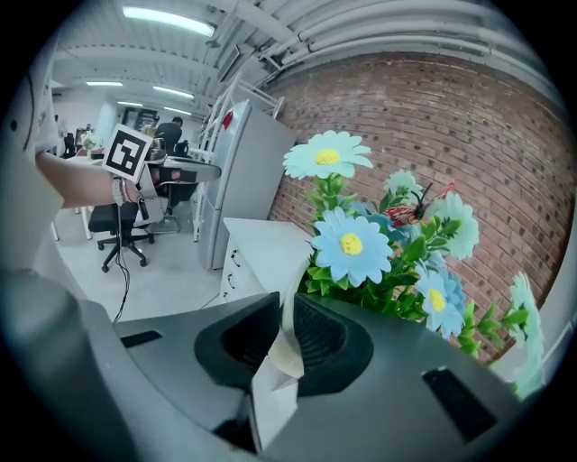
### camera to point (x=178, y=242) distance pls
135.7 cm

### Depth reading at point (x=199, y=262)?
126.5 cm

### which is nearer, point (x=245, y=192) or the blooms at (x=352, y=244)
the blooms at (x=352, y=244)

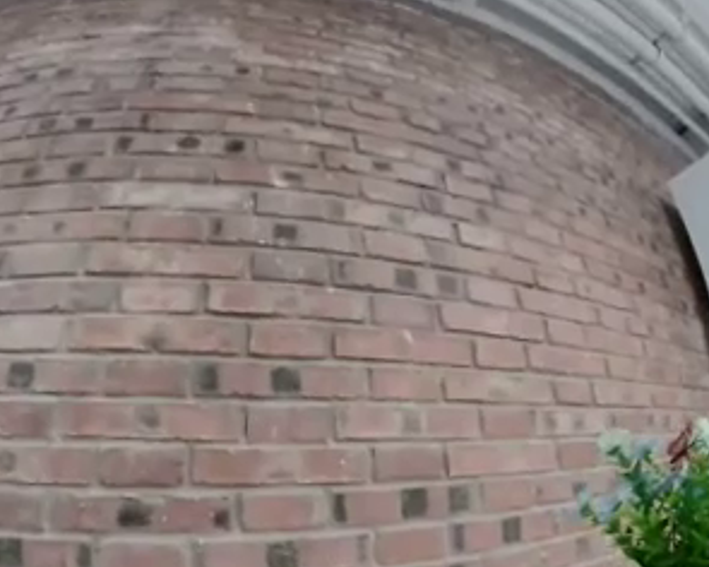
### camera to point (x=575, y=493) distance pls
53.3 cm

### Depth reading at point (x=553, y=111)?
112.3 cm

